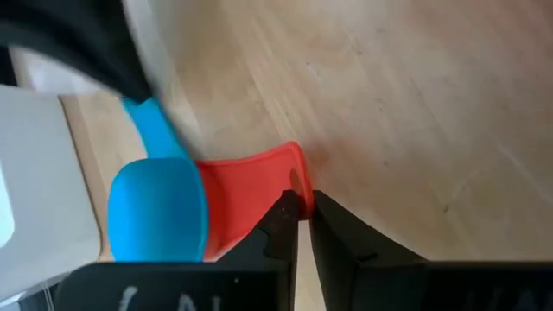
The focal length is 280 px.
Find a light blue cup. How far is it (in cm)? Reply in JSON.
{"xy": [158, 221], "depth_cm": 13.0}
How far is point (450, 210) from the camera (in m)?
0.089
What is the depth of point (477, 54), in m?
0.081
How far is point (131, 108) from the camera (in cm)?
18.4
